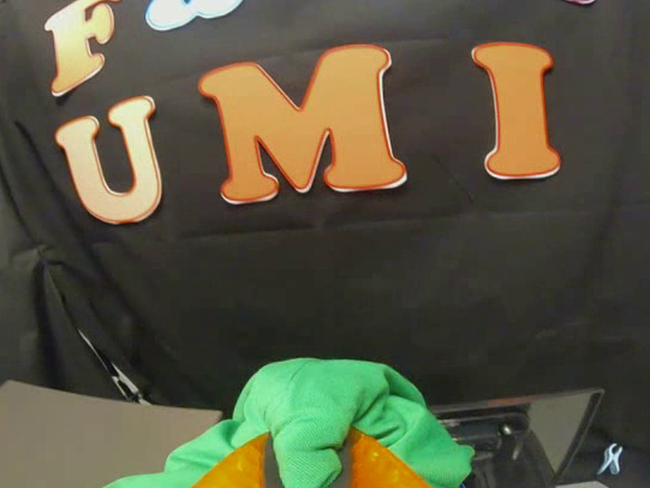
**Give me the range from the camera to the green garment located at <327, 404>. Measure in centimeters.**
About 13 cm.

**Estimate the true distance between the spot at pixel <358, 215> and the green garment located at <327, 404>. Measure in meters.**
About 0.69 m.

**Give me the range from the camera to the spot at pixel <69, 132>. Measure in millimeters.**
About 858 mm.

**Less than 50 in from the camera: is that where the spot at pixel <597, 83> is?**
Yes.

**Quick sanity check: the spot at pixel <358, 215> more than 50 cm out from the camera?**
Yes.

